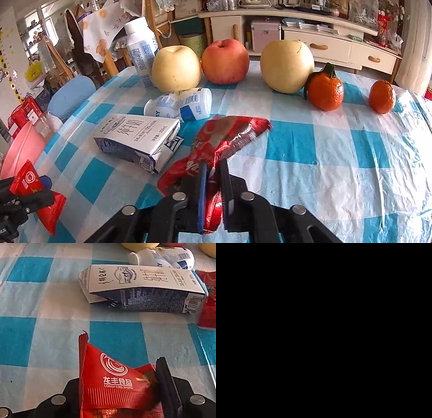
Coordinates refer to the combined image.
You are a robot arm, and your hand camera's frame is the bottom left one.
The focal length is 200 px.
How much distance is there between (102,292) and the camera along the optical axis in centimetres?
19.7

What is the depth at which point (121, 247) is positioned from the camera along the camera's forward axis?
0.980ft

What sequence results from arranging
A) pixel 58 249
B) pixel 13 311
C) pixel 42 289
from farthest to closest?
pixel 58 249, pixel 42 289, pixel 13 311

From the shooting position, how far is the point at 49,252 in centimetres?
26.9

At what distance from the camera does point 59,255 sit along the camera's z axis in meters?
0.266

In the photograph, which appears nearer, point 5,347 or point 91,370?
point 91,370

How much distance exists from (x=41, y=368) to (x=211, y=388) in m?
0.161

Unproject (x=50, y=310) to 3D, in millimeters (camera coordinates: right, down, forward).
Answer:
(-62, -21, 204)

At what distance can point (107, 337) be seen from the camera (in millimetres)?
193

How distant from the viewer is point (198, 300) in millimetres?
207

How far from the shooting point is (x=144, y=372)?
4.40 inches

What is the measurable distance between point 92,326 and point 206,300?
135 millimetres

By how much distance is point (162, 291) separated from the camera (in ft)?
0.657

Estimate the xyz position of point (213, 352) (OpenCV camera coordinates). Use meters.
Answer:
(0.116, 0.027, 0.194)

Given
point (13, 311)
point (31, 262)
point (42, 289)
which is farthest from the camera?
point (31, 262)

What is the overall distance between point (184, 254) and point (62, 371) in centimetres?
22.8

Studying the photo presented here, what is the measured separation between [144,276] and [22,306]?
0.460ft

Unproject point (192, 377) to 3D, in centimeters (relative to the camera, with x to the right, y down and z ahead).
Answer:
(8.1, 4.7, 17.5)

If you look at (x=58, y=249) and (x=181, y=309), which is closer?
(x=181, y=309)

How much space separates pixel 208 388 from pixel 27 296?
218 millimetres

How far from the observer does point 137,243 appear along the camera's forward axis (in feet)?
0.887

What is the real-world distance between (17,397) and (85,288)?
0.138 metres

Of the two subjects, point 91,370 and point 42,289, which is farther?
point 42,289
